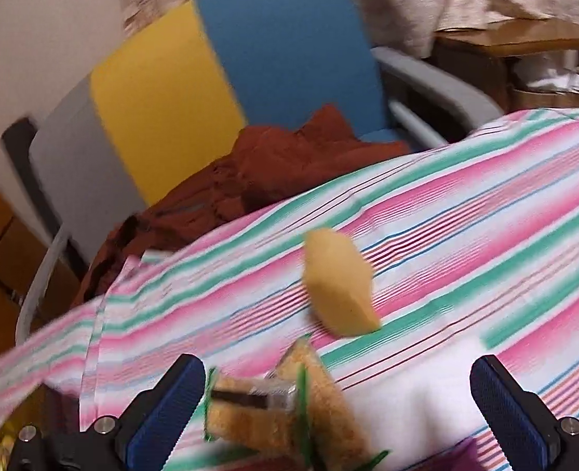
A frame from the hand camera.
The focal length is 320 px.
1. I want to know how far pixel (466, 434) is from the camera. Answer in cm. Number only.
13.4
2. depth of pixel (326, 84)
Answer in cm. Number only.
74.8
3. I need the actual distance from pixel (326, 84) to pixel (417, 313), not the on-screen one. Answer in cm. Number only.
68.9
